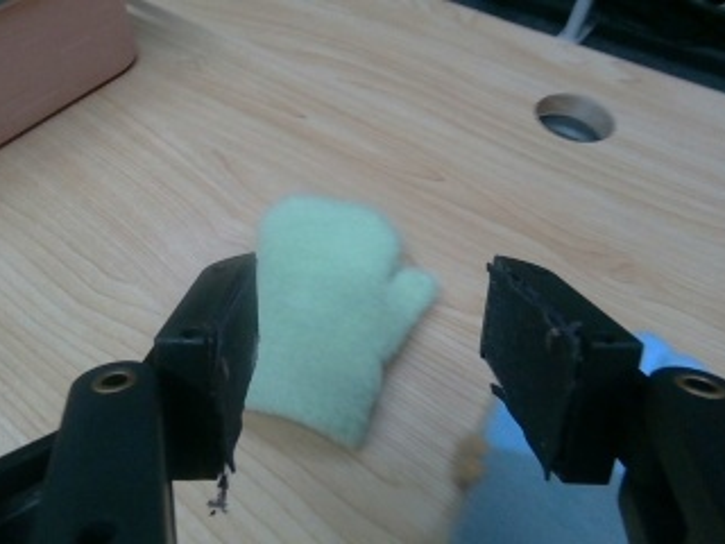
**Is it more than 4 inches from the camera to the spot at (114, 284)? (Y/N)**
Y

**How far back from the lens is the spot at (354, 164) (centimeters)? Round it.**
Roughly 29 centimeters.

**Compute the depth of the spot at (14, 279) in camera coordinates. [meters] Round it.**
The camera is 0.23 meters from the spot at (14, 279).

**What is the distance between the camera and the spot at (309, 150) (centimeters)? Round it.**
Looks like 29 centimeters.

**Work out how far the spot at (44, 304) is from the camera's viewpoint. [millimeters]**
It's about 222 millimeters away.

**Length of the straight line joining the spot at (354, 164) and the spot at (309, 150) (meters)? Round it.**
Around 0.03 meters.

